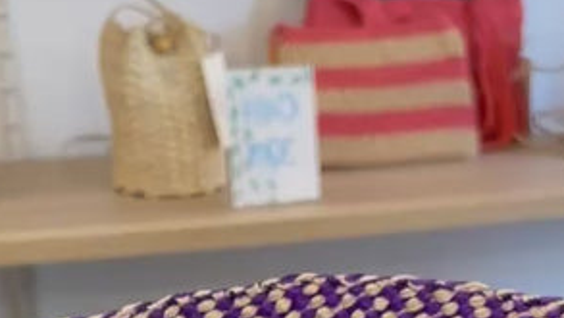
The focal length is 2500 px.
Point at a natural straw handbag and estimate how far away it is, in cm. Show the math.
Position in the image: (158, 105)
Opposite edges: (147, 0), (174, 193)
Size in the image = sqrt((174 - 147)^2 + (193 - 0)^2) = 195 px
Physical size ≈ 18.3 cm
Depth = focal length * physical size / size in the image = 2500 * 18.3 / 195 = 234.6 cm
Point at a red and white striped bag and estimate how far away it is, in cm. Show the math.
Position in the image: (385, 83)
Opposite edges: (283, 24), (476, 139)
Size in the image = sqrt((476 - 283)^2 + (139 - 24)^2) = 225 px
Physical size ≈ 22.2 cm
Depth = focal length * physical size / size in the image = 2500 * 22.2 / 225 = 246.7 cm
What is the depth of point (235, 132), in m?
2.29
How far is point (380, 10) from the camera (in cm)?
248.0
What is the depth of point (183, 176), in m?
2.36
